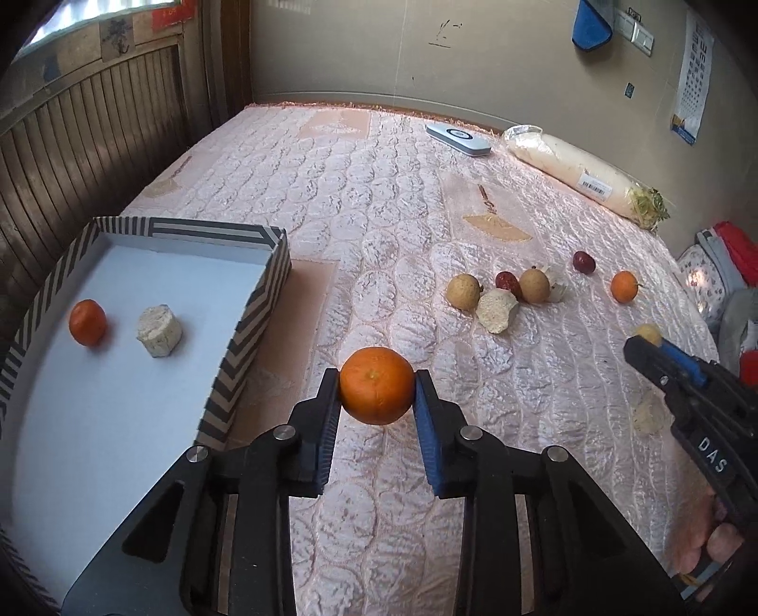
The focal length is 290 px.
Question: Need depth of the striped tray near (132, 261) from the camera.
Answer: 0.189 meters

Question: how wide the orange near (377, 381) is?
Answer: 0.029 meters

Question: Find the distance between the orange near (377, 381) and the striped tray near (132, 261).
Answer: 0.241 meters

